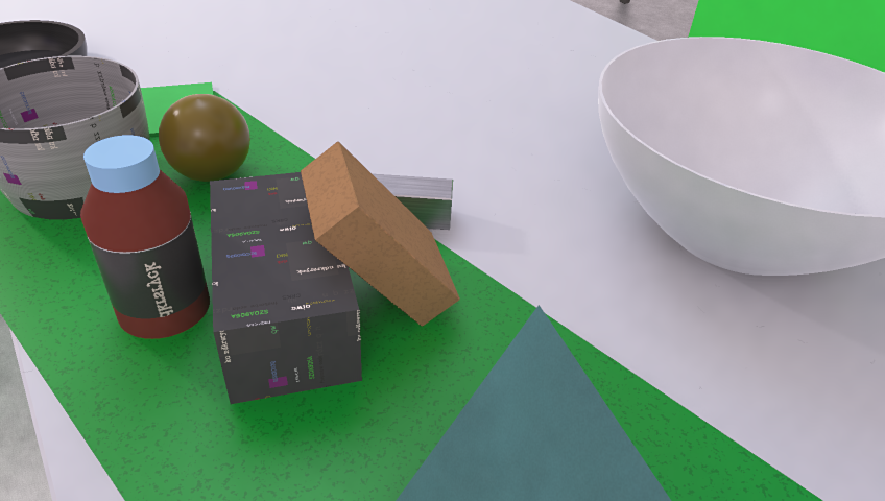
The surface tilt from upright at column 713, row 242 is 36 deg.
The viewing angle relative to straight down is 51 deg.
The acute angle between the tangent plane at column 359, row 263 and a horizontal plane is 90 deg.
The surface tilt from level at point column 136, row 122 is 88 deg.
